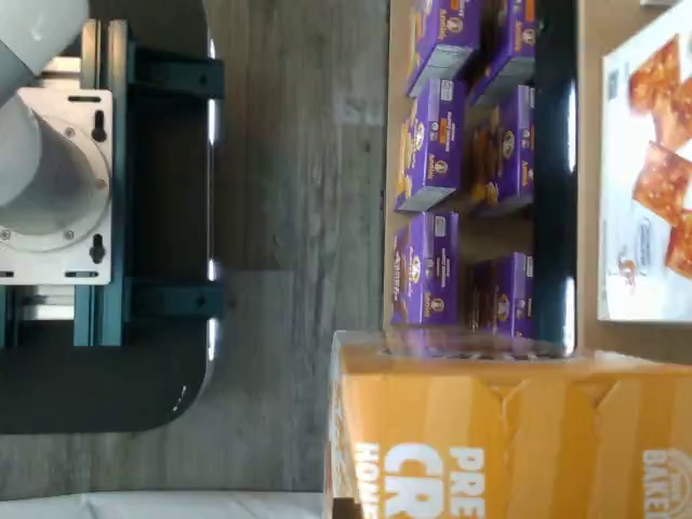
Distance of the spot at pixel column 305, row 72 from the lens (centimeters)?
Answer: The depth of the spot at pixel column 305, row 72 is 107.7 cm.
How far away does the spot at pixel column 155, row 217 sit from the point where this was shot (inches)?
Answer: From where the picture was taken, the spot at pixel column 155, row 217 is about 27.9 in away.
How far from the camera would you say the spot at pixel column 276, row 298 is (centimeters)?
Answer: The spot at pixel column 276, row 298 has a depth from the camera of 104.1 cm.
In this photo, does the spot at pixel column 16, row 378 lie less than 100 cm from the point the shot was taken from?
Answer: Yes.
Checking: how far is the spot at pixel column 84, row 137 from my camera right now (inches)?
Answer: The z-distance from the camera to the spot at pixel column 84, row 137 is 24.6 in.
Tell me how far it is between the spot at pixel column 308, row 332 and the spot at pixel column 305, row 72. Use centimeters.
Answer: The Euclidean distance from the spot at pixel column 308, row 332 to the spot at pixel column 305, row 72 measures 42.6 cm.
